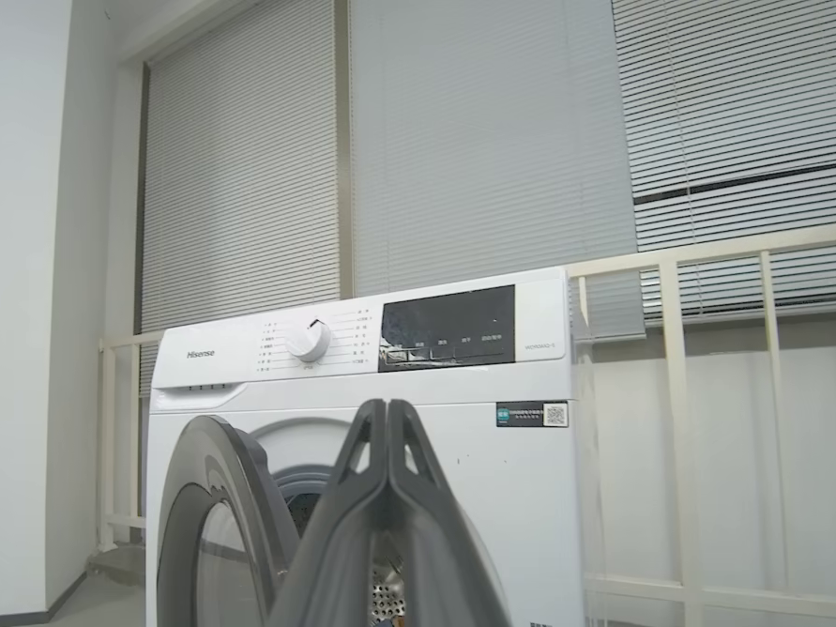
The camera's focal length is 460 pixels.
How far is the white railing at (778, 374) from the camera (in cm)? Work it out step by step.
Physical size ≈ 77.1 cm
Edges: (770, 233), (794, 614)
Apparent size = sqrt((794 - 770)^2 + (614 - 233)^2) = 382 px
Distance = focal length * physical size / apparent size = 460 * 77.1 / 382 = 92.8 cm
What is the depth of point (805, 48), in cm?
96.9
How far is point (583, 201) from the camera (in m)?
1.183
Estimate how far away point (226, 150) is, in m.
1.895
